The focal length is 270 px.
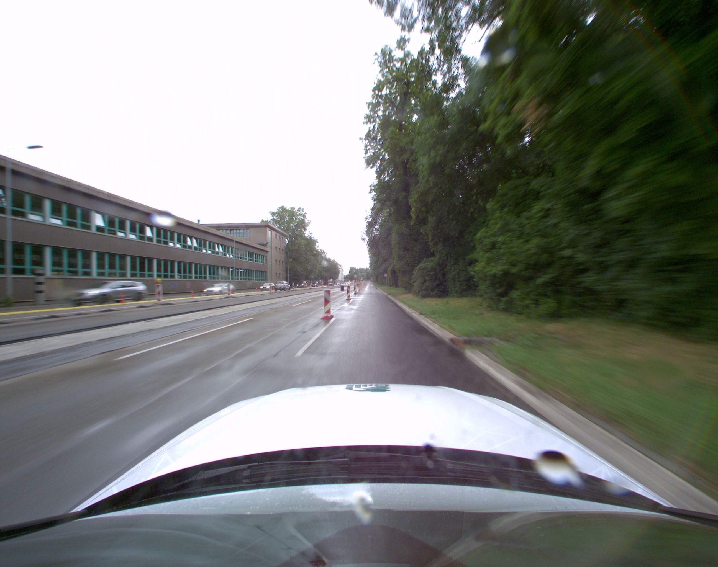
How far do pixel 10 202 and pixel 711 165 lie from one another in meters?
35.4

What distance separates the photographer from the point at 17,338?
6698mm

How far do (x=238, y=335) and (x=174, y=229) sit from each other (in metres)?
37.6

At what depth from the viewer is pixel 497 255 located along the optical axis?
10238mm

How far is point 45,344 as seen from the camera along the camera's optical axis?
6124 millimetres

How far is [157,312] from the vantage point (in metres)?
11.9

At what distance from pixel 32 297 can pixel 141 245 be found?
11420mm

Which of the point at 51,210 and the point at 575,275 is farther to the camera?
the point at 51,210

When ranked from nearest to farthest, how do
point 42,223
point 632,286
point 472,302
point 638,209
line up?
point 632,286 < point 638,209 < point 472,302 < point 42,223

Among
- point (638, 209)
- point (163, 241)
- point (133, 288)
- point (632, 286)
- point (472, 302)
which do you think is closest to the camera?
point (632, 286)

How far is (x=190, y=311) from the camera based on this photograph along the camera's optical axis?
43.5 feet

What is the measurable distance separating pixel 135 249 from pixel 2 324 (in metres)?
27.1

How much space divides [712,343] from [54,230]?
1446 inches

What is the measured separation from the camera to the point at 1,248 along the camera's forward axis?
19.3m

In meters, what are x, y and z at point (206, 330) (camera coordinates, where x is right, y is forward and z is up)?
(-4.62, 7.88, -1.40)

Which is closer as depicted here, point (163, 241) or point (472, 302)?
point (472, 302)

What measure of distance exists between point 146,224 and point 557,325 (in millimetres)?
40571

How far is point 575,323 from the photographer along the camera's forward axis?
6496 mm

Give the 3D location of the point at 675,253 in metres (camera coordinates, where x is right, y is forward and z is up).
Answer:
(5.64, 4.87, 0.52)

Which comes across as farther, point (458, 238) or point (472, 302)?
point (458, 238)

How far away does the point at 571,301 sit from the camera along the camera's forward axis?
27.4 ft

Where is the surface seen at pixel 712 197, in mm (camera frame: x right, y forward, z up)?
(4916, 3789, 1176)

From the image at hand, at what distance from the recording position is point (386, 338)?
6763 millimetres
